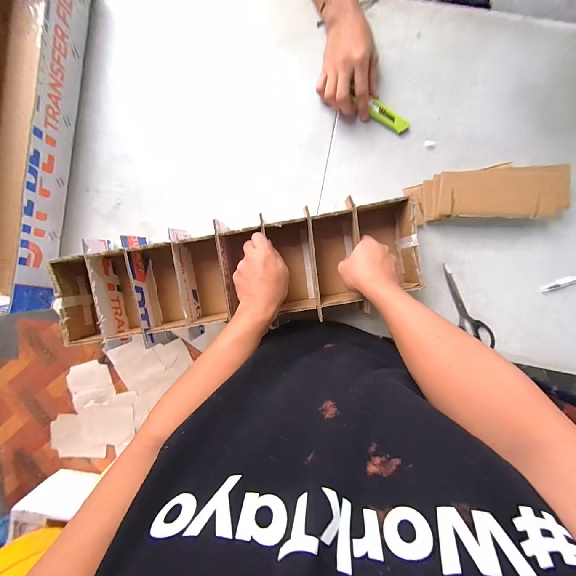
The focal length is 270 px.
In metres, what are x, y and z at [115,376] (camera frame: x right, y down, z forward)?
(-0.882, 0.451, 1.400)

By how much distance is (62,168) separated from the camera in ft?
1.684

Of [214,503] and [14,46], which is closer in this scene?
[214,503]

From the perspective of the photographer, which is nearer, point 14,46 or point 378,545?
point 378,545

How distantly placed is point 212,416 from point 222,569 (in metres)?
0.116

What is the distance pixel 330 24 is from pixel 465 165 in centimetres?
34.1

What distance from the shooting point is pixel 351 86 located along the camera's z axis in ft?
1.511

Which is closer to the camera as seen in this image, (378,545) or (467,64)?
(378,545)

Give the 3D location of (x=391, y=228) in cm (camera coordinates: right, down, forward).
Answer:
(19.3, -11.0, 51.0)

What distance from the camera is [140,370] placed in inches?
54.69

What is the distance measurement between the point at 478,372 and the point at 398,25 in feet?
1.948

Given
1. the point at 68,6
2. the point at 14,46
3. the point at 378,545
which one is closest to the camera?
the point at 378,545

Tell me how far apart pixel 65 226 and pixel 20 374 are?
4.993 ft

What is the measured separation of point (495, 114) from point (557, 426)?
1.799ft

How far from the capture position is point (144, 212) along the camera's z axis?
54.1cm

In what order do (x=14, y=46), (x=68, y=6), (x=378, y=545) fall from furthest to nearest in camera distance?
(x=14, y=46)
(x=68, y=6)
(x=378, y=545)

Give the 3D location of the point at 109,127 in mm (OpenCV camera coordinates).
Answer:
(-348, -313, 533)

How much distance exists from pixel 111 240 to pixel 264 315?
364mm

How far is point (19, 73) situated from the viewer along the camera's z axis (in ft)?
1.723

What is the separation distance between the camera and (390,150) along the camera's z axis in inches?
20.08

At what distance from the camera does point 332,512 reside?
0.150 metres

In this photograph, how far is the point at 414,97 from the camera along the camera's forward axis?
497mm

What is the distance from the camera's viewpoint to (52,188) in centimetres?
50.1
